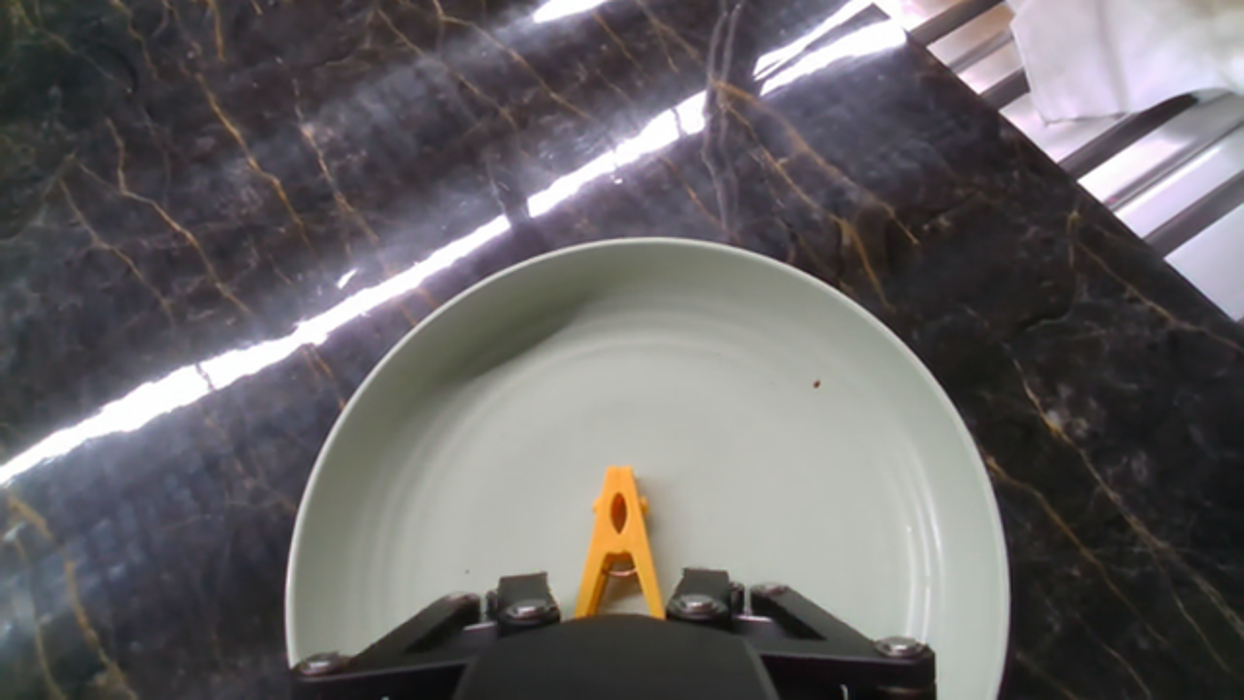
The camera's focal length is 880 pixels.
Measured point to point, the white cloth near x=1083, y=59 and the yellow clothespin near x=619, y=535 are 25.2 cm apart.
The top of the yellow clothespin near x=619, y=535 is 1.6 cm above the tabletop.
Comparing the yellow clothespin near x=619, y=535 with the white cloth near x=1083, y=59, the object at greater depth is the white cloth.
